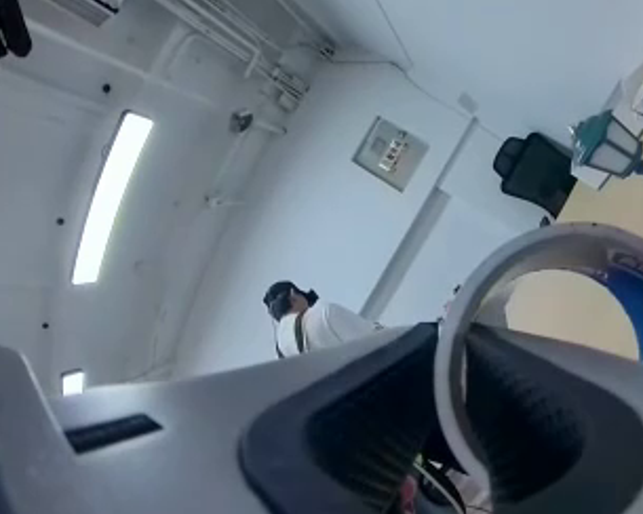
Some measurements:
Looking at this photo, would you say the spot at pixel x=289, y=106 is nearer to the camera than the spot at pixel x=310, y=45?
A) No
B) Yes
-> A
Which would the camera see as farther away: the spot at pixel x=439, y=161 or the spot at pixel x=197, y=340?
A) the spot at pixel x=439, y=161
B) the spot at pixel x=197, y=340
-> B
Compare the depth of the spot at pixel x=218, y=253 and the spot at pixel x=380, y=312; which is closer to the camera?
A) the spot at pixel x=218, y=253
B) the spot at pixel x=380, y=312
-> B
Tell me how far into the scene the spot at pixel x=300, y=205 sits, measured from the camera.
A) 3.08 m
B) 1.50 m
C) 6.33 m
-> A
Measure the straight-line distance from the spot at pixel x=289, y=106 to the spot at pixel x=439, y=161.
A) 3.14 m
B) 1.57 m
C) 6.26 m
D) 0.79 m
-> B
dist the spot at pixel x=197, y=340 to the spot at pixel x=300, y=205?
A) 4.35 m
B) 2.15 m
C) 0.53 m
D) 1.06 m
-> B
